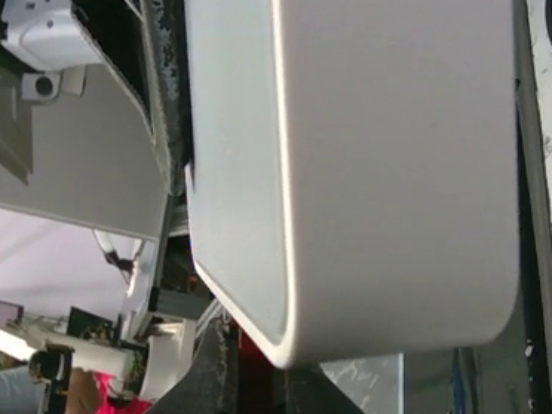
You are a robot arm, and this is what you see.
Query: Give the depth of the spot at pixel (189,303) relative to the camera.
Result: 2.248 m
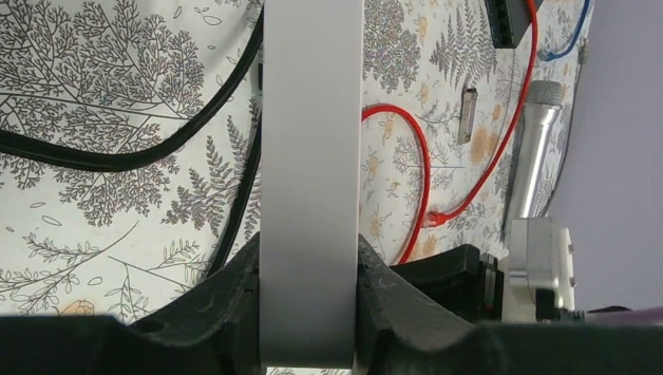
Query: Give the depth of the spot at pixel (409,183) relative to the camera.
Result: 0.436 m
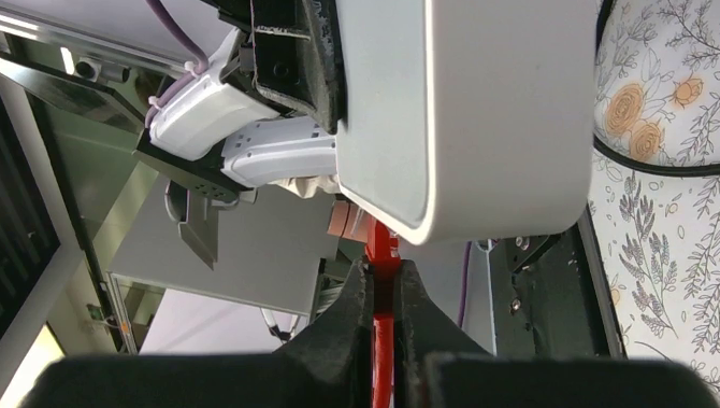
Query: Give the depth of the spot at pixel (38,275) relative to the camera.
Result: 3.851 m
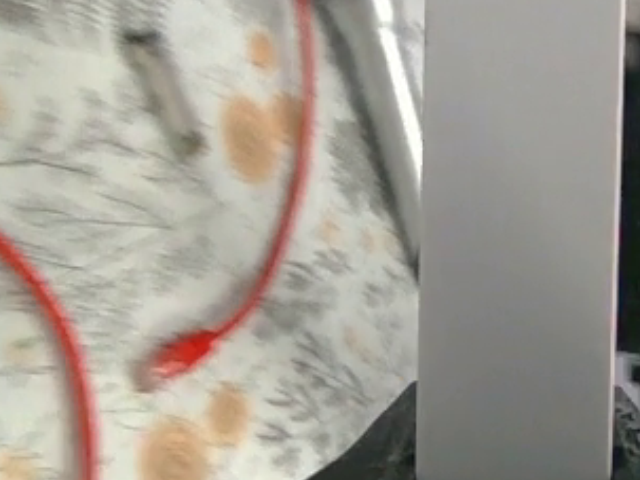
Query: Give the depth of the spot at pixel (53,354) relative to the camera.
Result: 0.365 m
